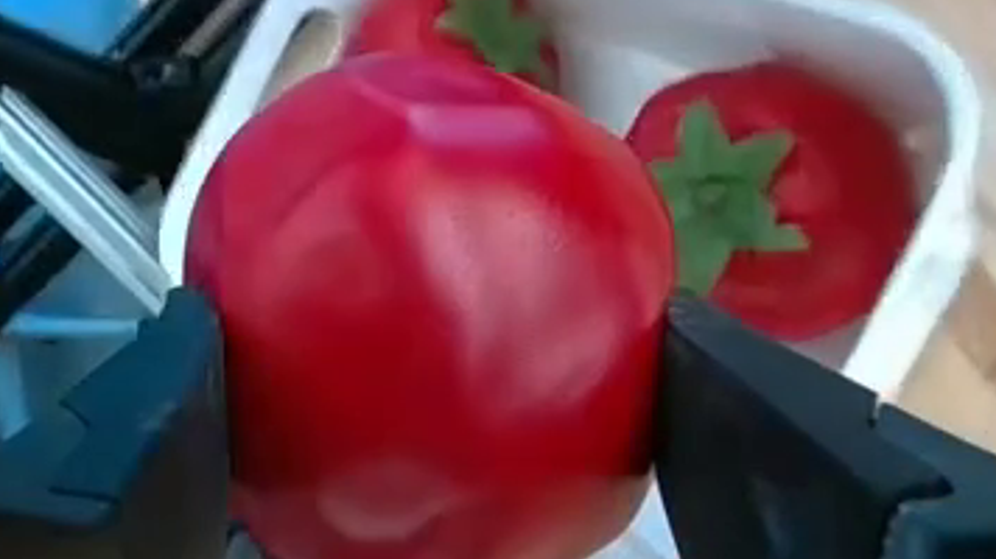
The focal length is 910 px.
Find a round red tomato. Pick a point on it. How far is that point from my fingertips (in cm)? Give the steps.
Where the fingertips would meet: pixel (468, 328), depth ~ 10.9 cm
Round red tomato: pixel (432, 230), depth ~ 9.0 cm
Forward = object depth - fingertip depth = 9.0 - 10.9 = -1.9 cm
Right of the fingertips ~ -0.5 cm
Down from the fingertips ~ -1.3 cm
Straight-line distance = sqrt(forward**2 + right**2 + down**2) = sqrt((-1.9)**2 + (-0.5)**2 + (-1.3)**2) = 2.4 cm
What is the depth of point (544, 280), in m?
0.091
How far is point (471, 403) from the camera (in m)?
0.089
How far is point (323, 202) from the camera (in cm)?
9.3
